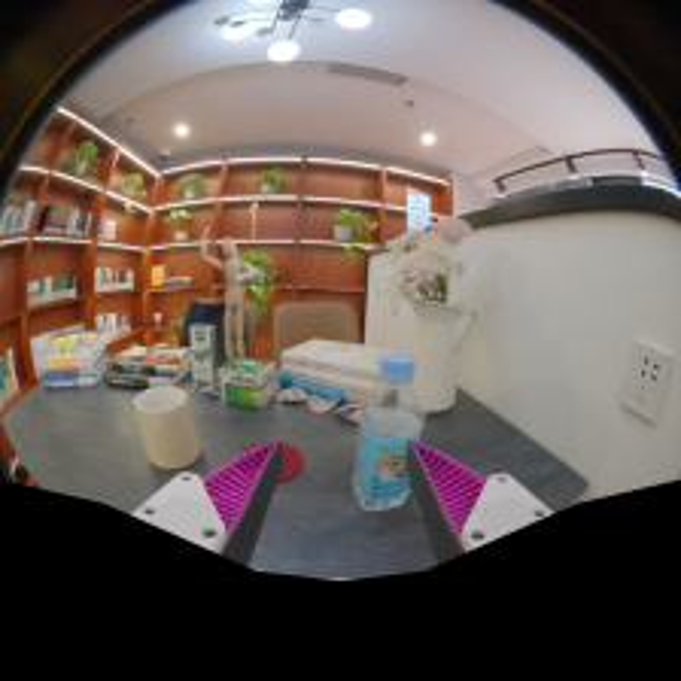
The nearer to the camera, of the point at (293, 314) and the point at (342, 244), is the point at (293, 314).
Taking depth into account, the point at (342, 244) and the point at (199, 399) are 209cm apart.
The camera sees the point at (448, 208) at a depth of 239cm.
